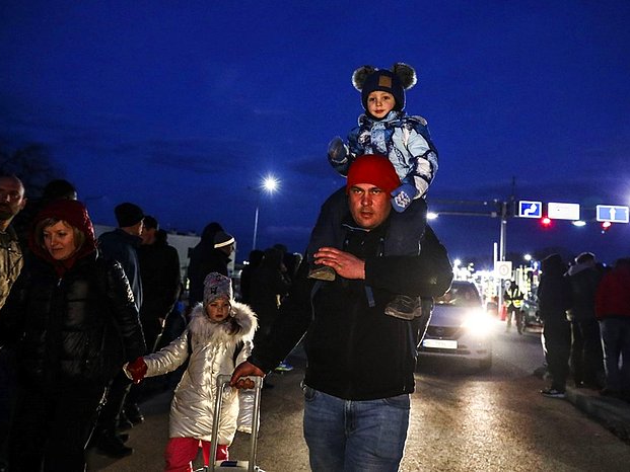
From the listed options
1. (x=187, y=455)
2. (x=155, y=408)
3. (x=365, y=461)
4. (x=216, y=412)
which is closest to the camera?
(x=365, y=461)

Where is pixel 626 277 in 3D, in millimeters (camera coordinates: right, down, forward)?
(4656, 614, 8355)

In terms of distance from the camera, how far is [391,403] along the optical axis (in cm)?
242

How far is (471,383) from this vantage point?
972 cm

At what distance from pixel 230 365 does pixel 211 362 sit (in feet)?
0.51

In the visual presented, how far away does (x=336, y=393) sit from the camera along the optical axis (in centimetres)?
247

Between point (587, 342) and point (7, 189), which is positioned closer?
point (7, 189)

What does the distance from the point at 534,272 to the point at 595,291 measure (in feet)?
118

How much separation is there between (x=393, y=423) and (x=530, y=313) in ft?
70.7

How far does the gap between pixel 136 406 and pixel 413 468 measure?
3259mm

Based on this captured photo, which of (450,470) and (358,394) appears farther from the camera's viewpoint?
(450,470)

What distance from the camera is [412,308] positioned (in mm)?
2405

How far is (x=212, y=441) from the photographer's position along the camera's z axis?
2.78 m

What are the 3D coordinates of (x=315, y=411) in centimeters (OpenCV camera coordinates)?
(0, 81, 255)

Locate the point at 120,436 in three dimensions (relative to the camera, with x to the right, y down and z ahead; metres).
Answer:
(-1.89, 1.95, 5.35)

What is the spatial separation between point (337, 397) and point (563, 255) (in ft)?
28.8

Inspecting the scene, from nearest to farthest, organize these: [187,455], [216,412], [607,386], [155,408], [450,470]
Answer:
[216,412], [187,455], [450,470], [155,408], [607,386]

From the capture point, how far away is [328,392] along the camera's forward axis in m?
2.51

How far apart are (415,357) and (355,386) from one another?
35 cm

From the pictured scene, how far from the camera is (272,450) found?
5.46 metres

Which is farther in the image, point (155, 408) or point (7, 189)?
point (155, 408)

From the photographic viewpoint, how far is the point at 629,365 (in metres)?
8.21

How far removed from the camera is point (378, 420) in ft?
7.87
